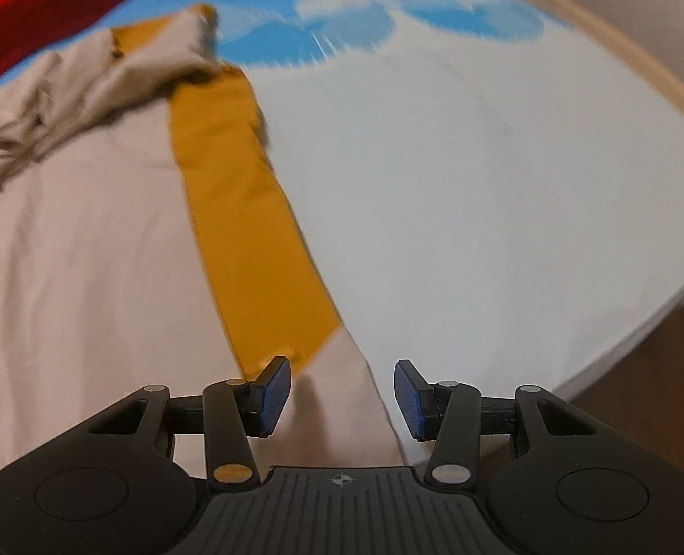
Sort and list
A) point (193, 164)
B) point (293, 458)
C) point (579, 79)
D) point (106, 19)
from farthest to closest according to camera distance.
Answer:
point (106, 19) > point (579, 79) > point (193, 164) > point (293, 458)

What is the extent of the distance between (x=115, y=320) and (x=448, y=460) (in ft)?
0.715

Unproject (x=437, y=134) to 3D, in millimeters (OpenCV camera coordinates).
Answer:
(82, -123, 296)

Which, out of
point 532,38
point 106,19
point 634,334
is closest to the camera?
point 634,334

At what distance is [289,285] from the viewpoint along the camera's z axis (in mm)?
212

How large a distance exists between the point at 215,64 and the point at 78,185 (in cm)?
19.1

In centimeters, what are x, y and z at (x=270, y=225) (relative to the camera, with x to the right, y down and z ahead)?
(-4.6, -3.3, 23.2)

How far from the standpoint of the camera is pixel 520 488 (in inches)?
1.96

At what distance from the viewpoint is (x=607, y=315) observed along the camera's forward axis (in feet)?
0.683

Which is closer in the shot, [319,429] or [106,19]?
[319,429]

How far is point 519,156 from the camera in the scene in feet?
0.931

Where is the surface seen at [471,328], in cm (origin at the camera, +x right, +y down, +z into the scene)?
(7.6, 3.0, 20.7)

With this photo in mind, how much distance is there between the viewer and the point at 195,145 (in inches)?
10.80

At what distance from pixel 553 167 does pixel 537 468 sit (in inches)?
11.79

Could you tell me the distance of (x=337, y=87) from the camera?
13.26 inches

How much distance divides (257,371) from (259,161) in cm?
15.6

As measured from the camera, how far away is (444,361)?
0.197m

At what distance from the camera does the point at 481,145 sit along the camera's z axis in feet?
0.950

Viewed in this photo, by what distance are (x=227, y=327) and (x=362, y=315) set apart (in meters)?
0.077

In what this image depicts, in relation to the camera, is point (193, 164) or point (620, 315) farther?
point (193, 164)

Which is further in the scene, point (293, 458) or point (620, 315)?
point (620, 315)

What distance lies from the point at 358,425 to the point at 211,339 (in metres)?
0.094

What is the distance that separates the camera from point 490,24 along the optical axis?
446 mm
